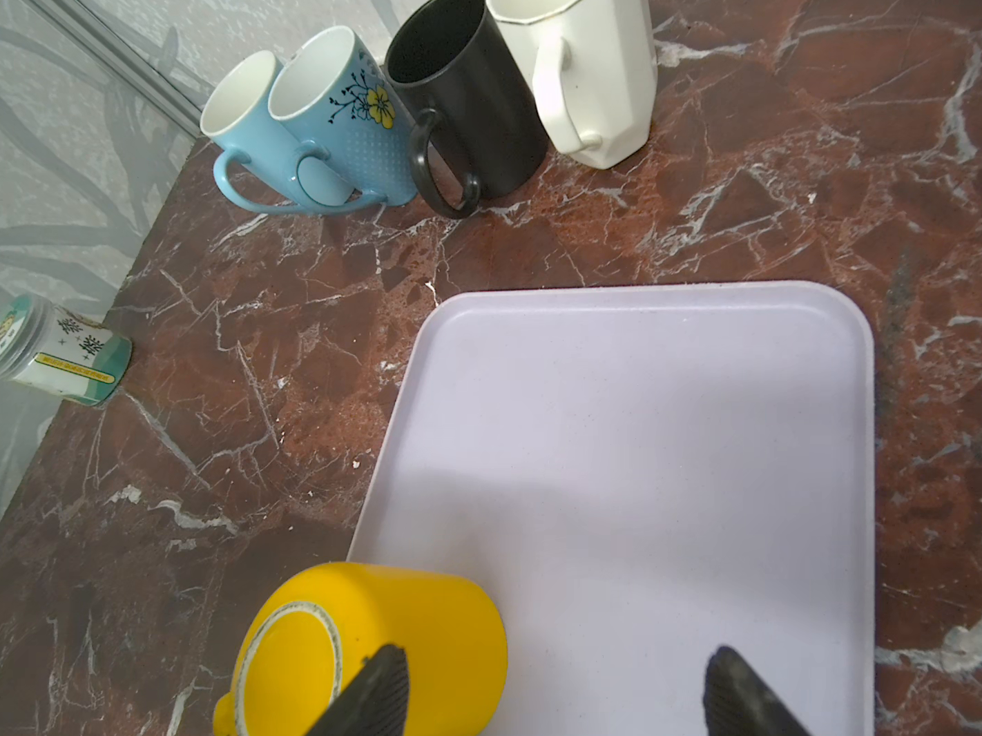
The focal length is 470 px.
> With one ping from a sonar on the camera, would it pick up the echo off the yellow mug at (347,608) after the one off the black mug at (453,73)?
No
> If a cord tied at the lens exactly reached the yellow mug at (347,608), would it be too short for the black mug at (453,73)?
Yes
